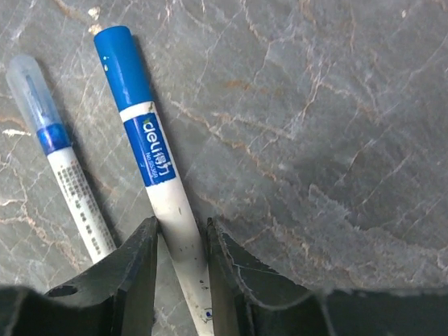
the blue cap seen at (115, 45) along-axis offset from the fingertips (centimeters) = 4
